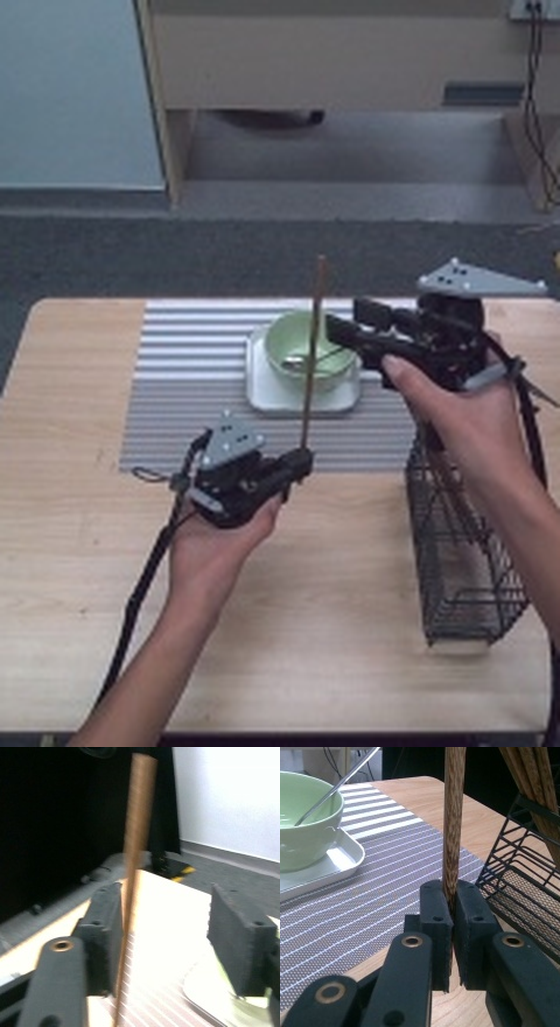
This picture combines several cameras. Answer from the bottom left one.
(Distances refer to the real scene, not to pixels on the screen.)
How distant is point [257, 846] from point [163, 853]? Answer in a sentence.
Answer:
My estimate is 0.59 metres.
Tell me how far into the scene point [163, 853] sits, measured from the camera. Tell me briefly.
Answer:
Roughly 1.72 metres from the viewpoint.
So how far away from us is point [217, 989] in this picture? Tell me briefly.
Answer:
Approximately 0.35 metres.
